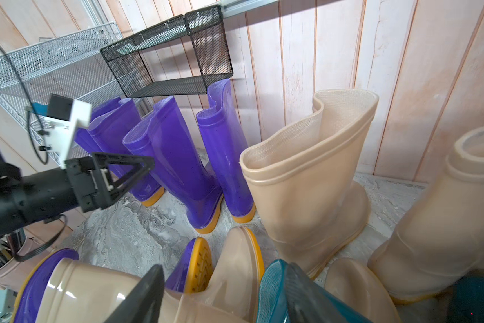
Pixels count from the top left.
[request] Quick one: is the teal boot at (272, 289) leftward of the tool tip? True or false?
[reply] False
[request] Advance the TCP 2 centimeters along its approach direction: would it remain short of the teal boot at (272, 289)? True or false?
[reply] True
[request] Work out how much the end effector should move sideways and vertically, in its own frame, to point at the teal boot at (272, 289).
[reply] 4.0 centimeters to the right, then 7.8 centimeters down
